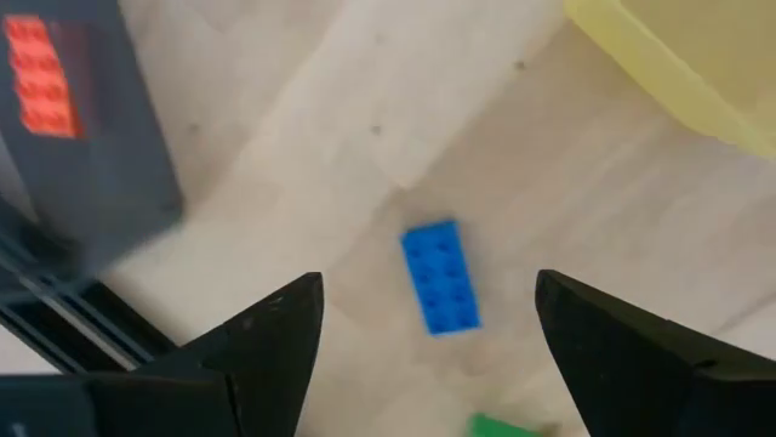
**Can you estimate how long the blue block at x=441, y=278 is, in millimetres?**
66 millimetres.

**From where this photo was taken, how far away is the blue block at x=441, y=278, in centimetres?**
22.4 centimetres.

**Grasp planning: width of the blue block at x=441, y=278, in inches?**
1.3 inches.

